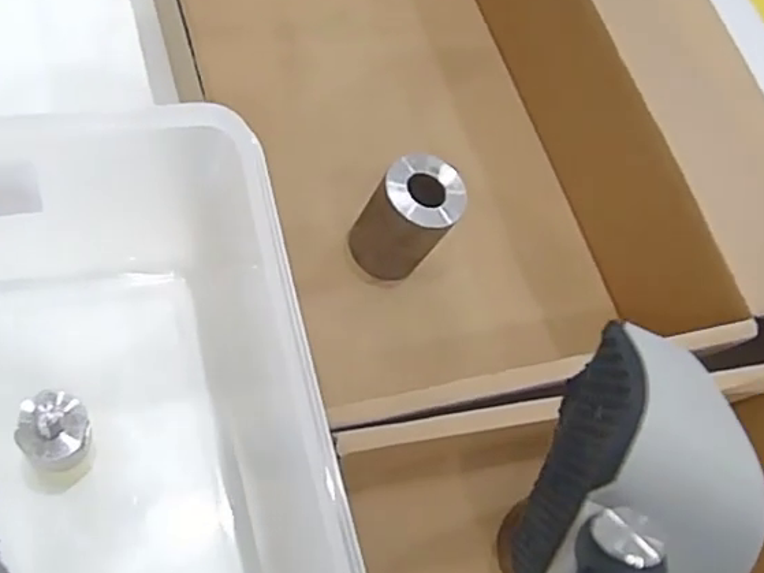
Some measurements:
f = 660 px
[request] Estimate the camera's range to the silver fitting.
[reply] 21.7cm
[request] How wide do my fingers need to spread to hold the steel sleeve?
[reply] 3.5cm
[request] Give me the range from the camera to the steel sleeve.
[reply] 27.8cm
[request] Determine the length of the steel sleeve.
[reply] 6.2cm
